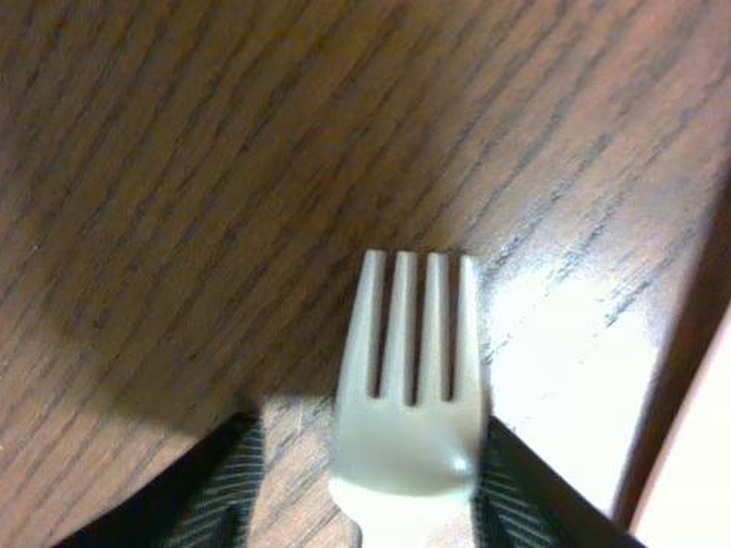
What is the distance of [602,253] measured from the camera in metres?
0.082

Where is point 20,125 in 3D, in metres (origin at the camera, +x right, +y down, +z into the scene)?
(-0.053, -0.023, 0.075)

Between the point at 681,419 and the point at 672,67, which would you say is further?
the point at 681,419

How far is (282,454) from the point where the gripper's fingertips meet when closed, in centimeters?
1.6

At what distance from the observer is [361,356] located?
3.37 inches

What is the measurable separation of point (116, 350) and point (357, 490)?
0.168 ft

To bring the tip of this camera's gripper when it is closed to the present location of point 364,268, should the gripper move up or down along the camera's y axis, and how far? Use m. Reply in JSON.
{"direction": "up", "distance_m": 0.035}

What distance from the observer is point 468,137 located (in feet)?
0.248

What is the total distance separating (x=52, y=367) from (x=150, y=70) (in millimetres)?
58

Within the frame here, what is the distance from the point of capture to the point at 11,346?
0.090 m

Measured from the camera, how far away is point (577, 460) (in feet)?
0.323

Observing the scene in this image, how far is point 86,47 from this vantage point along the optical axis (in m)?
0.071

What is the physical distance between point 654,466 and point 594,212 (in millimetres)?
56

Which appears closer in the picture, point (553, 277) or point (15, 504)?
point (553, 277)

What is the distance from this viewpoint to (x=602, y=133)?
7.5cm

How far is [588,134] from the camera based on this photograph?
75 millimetres

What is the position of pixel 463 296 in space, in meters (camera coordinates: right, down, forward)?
(0.017, 0.004, 0.084)

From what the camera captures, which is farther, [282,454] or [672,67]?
[282,454]

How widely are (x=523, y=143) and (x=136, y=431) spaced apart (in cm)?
8.9

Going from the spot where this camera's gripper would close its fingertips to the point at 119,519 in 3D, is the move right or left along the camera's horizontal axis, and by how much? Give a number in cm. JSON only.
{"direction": "left", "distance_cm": 3.0}

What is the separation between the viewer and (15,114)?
75 millimetres

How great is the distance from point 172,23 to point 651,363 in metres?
0.097

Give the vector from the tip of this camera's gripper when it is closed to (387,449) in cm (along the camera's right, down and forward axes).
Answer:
(0.5, -0.3, -0.8)

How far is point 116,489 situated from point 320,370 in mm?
53

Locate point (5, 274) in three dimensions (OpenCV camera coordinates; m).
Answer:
(-0.063, 0.000, 0.085)
